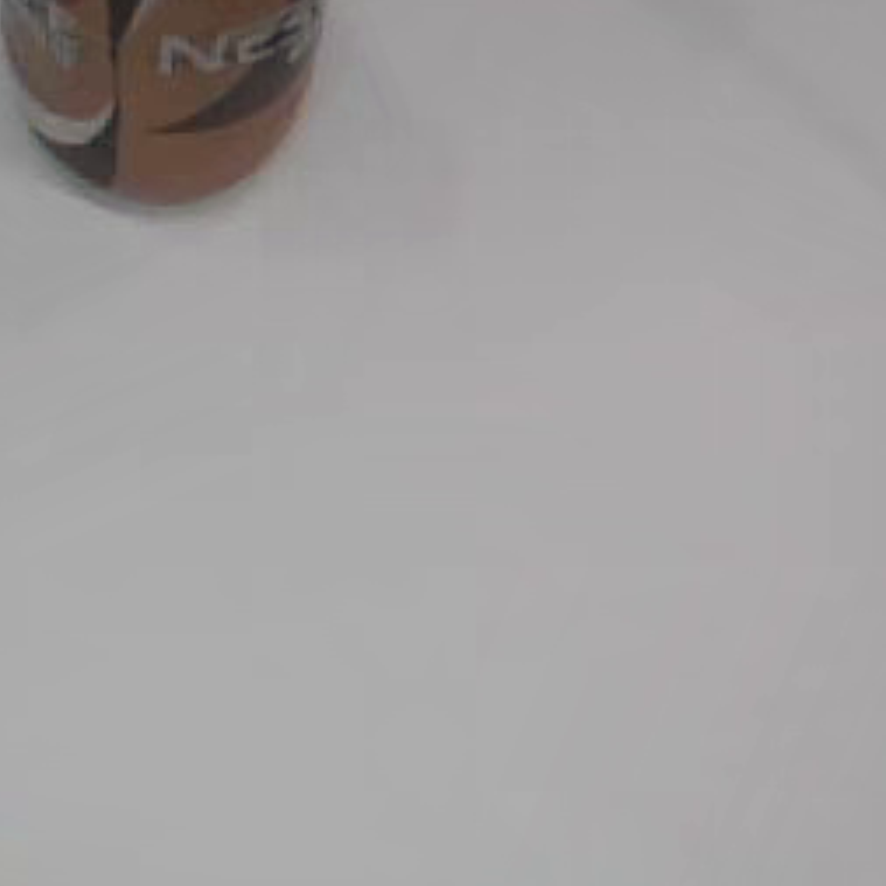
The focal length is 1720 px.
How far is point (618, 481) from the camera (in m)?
0.355
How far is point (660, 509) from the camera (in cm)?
35.6
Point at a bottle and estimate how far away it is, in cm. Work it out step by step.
Position in the image: (169, 40)
Opposite edges: (5, 50), (316, 50)
Size in pixels = 316 - 5 = 311 px
Physical size: about 5.5 cm
Depth = focal length * physical size / size in pixels = 1720 * 5.5 / 311 = 30.4 cm
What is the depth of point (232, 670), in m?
0.329
